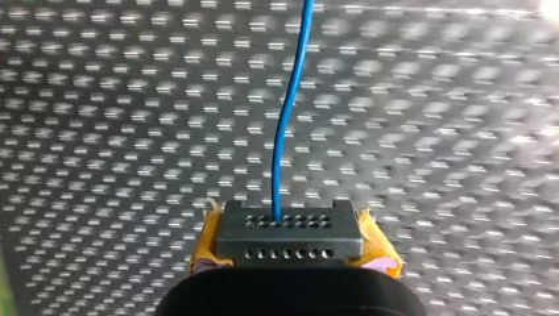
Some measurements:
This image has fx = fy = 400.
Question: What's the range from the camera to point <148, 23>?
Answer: Approximately 23.3cm.

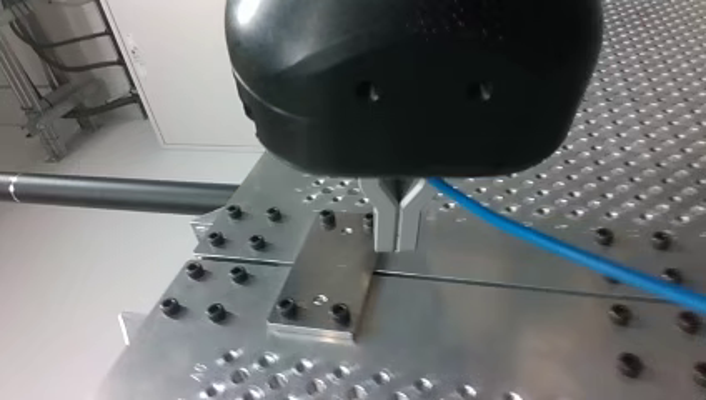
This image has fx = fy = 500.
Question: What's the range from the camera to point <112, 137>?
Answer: Approximately 199.3cm.

